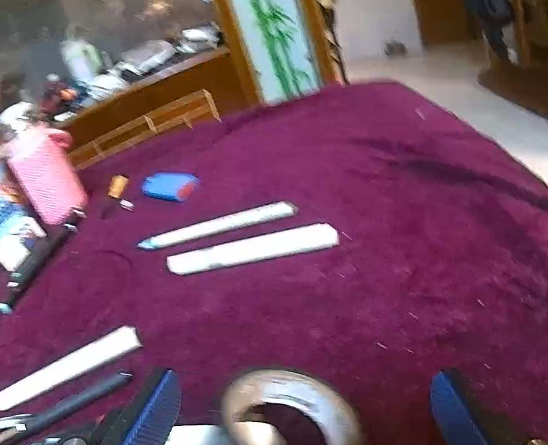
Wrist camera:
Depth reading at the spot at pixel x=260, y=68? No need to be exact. ~125 cm
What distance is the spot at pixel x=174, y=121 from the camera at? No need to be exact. ~116 cm
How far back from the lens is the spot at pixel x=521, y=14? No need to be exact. ~213 cm
